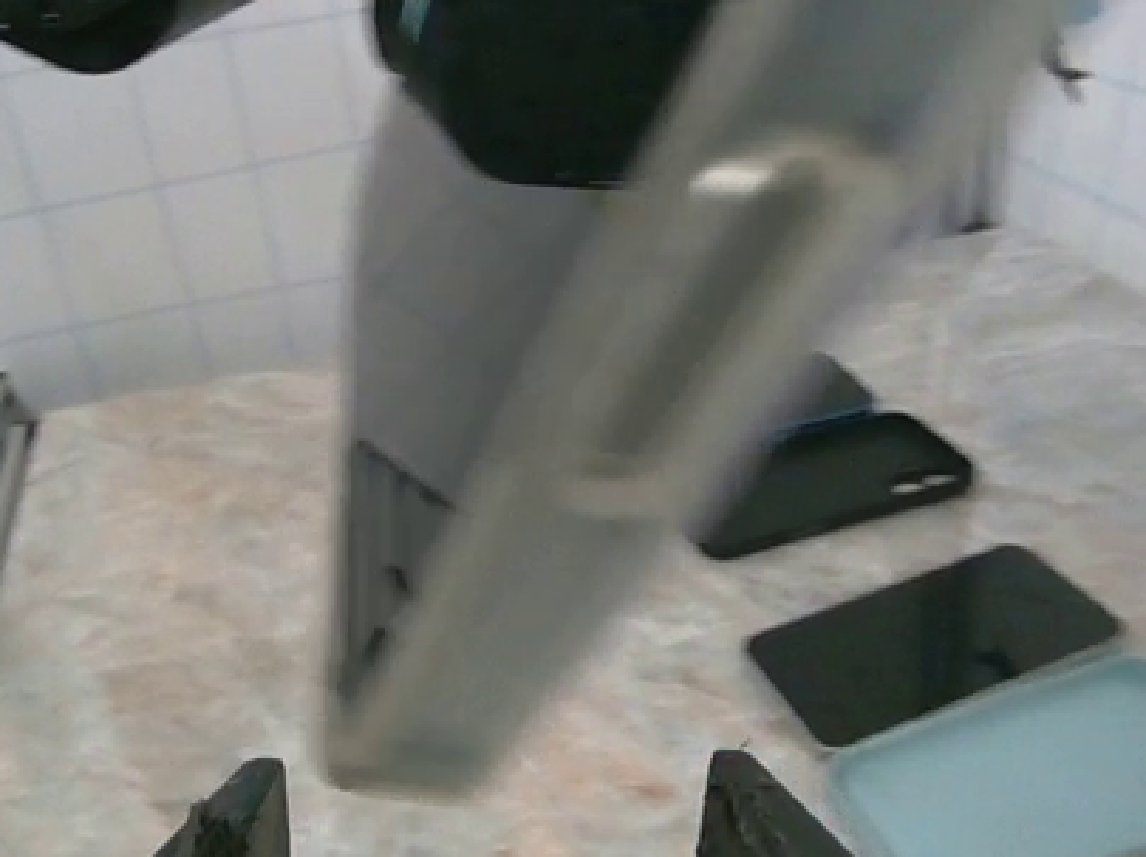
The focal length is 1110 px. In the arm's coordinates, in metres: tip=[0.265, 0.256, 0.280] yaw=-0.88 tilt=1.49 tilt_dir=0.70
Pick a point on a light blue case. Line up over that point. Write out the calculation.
Light blue case: at (1059, 790)
Where the gripper would land: below the image
Offset right in the image ≈ 0.180 m
Offset up in the image ≈ 0.210 m
Image right, in the arm's axes = (cos(yaw), sin(yaw)) = (cos(-0.88), sin(-0.88)) = (0.637, -0.771)
Image up, in the arm's axes = (-sin(yaw), cos(yaw)) = (0.771, 0.637)
Move = offset right × image right + offset up × image up = 0.180 × (0.637, -0.771) + 0.210 × (0.771, 0.637) = (0.277, -0.005) m
Target = tip + move = (0.265, 0.256) + (0.277, -0.005) = (0.542, 0.251) m
Distance to move = √(0.277² + (-0.005)²) = 0.277 m
Lined up before the move (within 0.02 m)? 0.277 ≥ 0.02, so no
